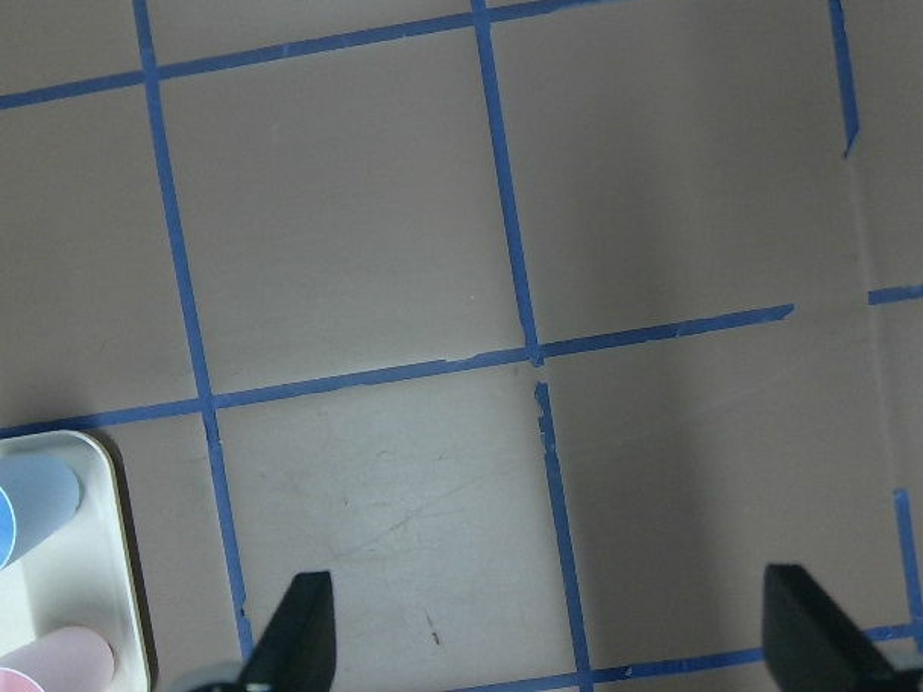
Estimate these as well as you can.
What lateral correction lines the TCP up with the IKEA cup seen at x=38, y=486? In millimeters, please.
left: 313
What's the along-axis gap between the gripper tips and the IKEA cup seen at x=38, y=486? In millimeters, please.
294
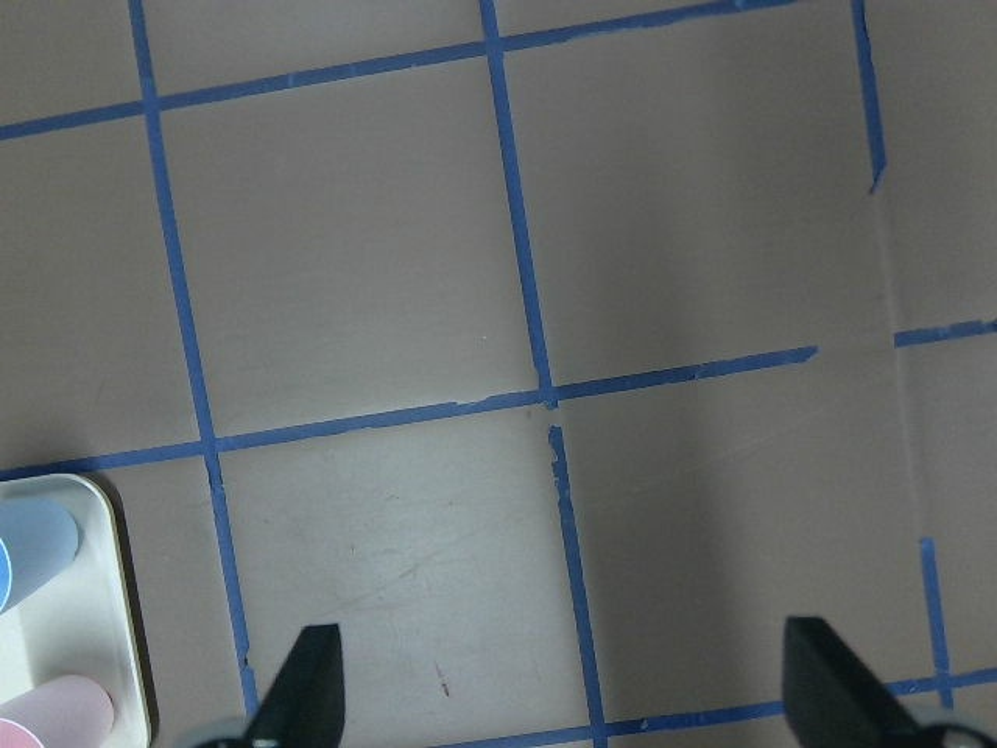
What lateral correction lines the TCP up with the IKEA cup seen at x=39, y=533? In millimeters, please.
left: 313
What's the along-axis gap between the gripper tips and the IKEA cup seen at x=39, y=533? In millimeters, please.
294
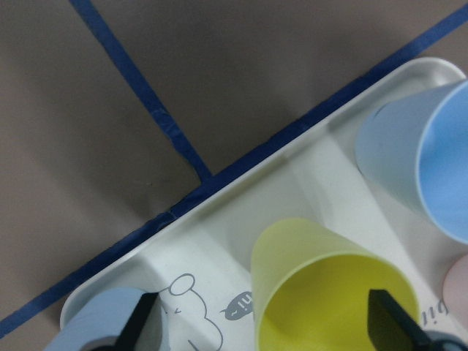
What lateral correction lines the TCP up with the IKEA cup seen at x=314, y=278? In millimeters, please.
right: 39
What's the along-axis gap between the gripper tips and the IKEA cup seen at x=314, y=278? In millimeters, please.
64
